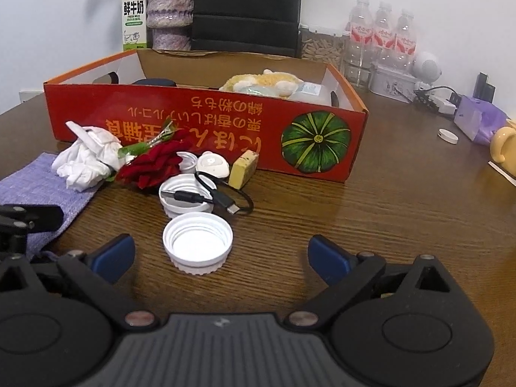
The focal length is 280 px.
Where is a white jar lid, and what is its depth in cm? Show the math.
Position in the image: (198, 241)
Edge pixels: (163, 243), (231, 243)
Apparent span = 231 - 163 = 68 px
True span ≈ 4.0 cm
Distance = focal length * true span / apparent span = 280 * 4.0 / 68 = 16.5 cm
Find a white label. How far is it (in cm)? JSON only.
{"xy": [310, 88], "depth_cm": 26.1}
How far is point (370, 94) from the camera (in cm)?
53.8
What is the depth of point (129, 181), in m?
0.23
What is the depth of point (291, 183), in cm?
24.2
